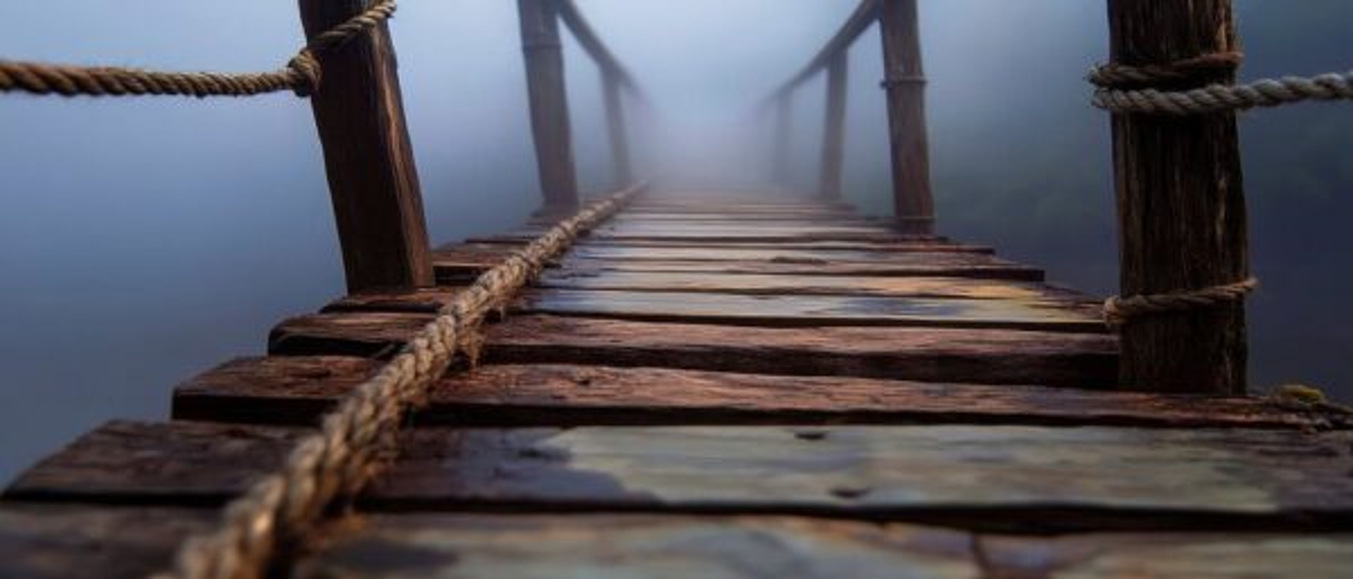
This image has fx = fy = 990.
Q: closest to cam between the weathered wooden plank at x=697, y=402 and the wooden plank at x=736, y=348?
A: The weathered wooden plank.
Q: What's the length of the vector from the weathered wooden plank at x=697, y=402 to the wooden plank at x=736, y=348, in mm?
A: 197 millimetres.
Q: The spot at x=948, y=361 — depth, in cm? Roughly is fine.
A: 109 centimetres.
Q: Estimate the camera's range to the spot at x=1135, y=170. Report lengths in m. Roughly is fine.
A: 0.98 metres.
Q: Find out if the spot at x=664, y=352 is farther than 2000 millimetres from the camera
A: No.
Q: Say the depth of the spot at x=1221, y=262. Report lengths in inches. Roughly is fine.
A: 38 inches.
